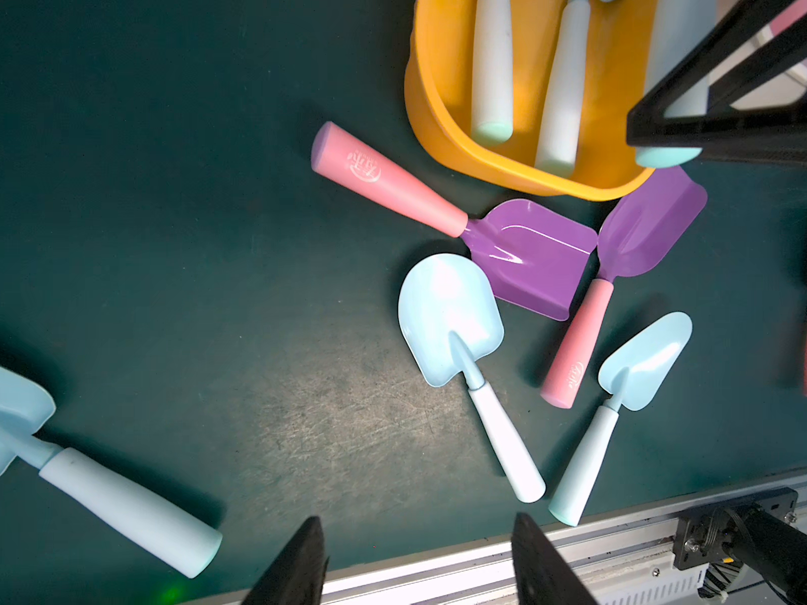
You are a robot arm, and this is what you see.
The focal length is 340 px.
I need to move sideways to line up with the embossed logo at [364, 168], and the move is three centimetres to the left.
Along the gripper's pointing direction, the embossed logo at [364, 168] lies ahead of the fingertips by fourteen centimetres.
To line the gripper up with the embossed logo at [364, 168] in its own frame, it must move seven centimetres up.
